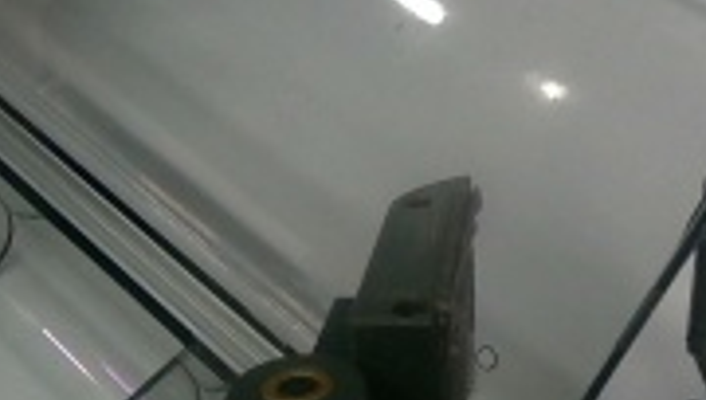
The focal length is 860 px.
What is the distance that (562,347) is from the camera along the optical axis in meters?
0.164

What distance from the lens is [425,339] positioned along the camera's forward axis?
0.246ft

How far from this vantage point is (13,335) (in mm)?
182

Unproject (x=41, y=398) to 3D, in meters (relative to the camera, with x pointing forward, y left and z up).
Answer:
(0.173, 0.058, -0.038)

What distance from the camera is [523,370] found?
0.163 meters

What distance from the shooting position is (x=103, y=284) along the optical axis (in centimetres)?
18.6

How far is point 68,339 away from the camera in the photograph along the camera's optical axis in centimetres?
18.0

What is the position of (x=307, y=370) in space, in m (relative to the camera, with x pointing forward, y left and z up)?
(0.076, 0.004, -0.015)

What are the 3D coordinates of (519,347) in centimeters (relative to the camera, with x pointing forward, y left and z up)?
(16.6, -3.3, -2.9)

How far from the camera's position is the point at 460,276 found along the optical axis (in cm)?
8.6

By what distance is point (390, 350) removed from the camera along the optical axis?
7.5cm

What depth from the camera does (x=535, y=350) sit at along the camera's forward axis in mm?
165
